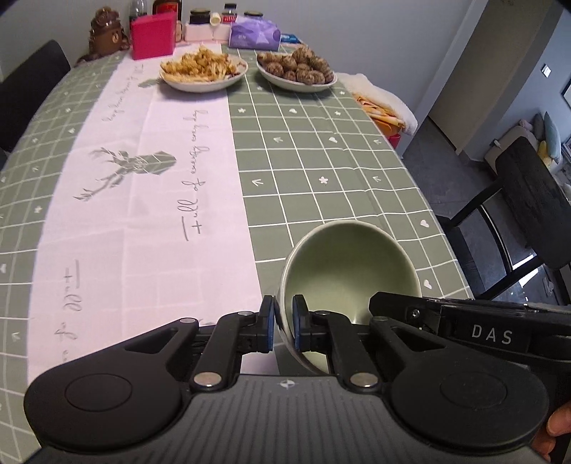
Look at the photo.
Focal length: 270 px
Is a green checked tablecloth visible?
Yes

